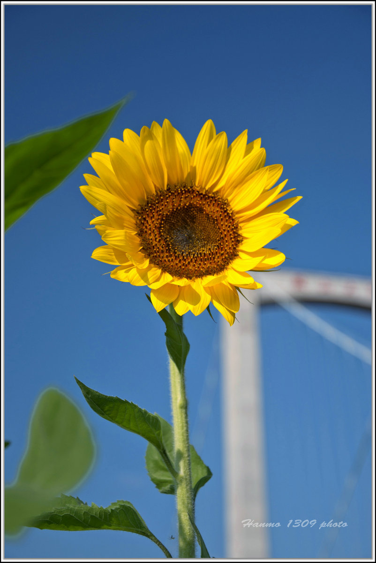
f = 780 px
Taking depth into account, the sunflower center disc at pixel (188, 231) and the flower stalk at pixel (182, 457) are twenty-one centimetres apart.
The sunflower leaf at pixel (93, 518) sits fifty-four centimetres from the camera.
Edge to edge, the sunflower center disc at pixel (188, 231) spans eight centimetres.
In this photo, of the sunflower center disc at pixel (188, 231) and the flower stalk at pixel (182, 457), the one closer to the camera is the flower stalk.
